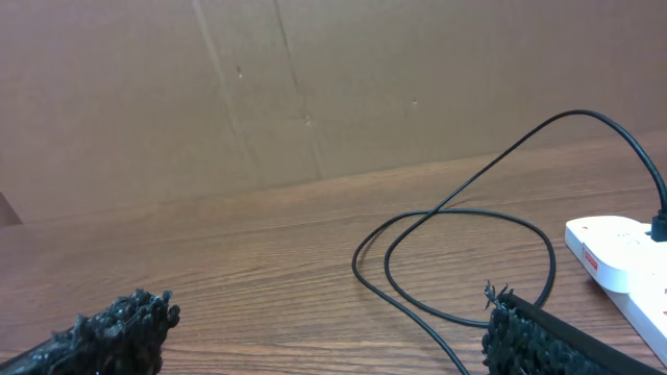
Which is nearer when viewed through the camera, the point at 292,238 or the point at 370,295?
the point at 370,295

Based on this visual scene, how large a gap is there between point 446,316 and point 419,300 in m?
0.03

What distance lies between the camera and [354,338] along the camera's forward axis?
313mm

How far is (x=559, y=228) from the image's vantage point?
1.237ft

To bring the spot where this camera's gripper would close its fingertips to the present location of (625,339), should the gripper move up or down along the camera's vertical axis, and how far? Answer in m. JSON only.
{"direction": "down", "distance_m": 0.081}

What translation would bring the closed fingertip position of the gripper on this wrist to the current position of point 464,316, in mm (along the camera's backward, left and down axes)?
(-210, -121, 83)

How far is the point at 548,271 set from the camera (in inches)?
12.86

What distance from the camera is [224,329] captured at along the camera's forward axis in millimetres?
362

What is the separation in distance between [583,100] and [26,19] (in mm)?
975

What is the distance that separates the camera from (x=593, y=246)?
0.28 metres

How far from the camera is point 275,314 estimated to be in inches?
14.35

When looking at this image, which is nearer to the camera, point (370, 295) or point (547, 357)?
point (547, 357)

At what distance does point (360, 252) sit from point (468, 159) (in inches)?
11.27

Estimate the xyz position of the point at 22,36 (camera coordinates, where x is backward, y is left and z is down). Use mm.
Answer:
(-634, 582, -281)

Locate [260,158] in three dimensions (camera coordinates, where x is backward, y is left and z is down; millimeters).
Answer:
(-664, 139, -53)

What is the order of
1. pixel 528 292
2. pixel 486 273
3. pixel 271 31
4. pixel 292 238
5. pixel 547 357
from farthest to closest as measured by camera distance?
1. pixel 271 31
2. pixel 292 238
3. pixel 486 273
4. pixel 528 292
5. pixel 547 357

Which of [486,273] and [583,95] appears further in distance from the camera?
[583,95]

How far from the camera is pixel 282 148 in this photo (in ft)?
2.12

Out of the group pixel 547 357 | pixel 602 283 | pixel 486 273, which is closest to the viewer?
pixel 547 357

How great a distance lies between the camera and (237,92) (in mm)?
613

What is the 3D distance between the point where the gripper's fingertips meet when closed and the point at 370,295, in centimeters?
27.8

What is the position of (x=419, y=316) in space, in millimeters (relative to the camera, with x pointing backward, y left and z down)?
(-317, -84, 123)

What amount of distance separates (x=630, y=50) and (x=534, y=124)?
15.3 cm

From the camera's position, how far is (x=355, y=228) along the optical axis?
1.563ft

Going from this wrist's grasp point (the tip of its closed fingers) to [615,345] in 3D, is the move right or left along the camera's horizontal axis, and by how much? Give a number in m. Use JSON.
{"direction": "right", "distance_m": 0.213}

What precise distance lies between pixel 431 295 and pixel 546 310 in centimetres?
9.8

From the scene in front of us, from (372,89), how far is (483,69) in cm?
17.5
